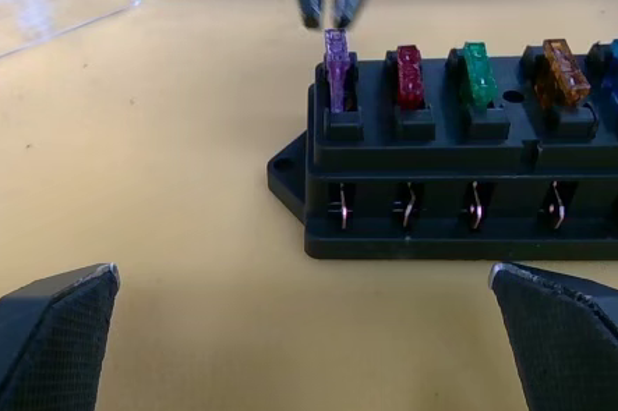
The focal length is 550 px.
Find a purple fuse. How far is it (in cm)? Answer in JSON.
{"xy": [338, 61], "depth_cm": 12.4}
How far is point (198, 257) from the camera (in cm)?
13.7
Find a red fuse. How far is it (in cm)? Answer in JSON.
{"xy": [409, 59], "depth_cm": 12.3}
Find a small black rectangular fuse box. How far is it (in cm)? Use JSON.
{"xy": [546, 152], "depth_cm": 11.4}
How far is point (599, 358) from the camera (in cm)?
7.1
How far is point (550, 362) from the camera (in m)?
0.083
